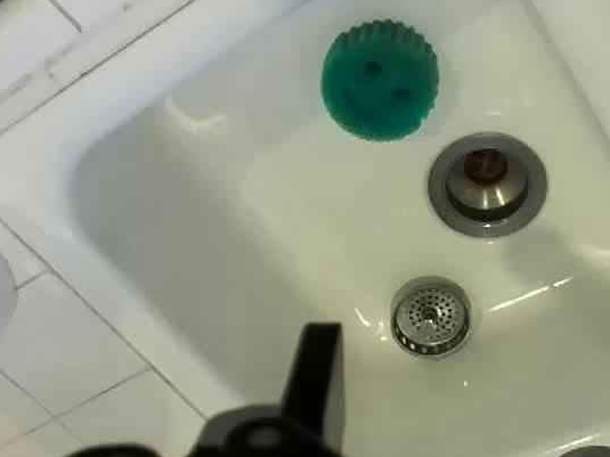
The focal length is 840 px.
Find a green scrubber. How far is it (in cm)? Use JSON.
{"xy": [381, 65], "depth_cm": 69.4}
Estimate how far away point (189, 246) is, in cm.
71.8
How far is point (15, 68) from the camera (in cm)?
53.2
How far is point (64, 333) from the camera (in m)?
0.645
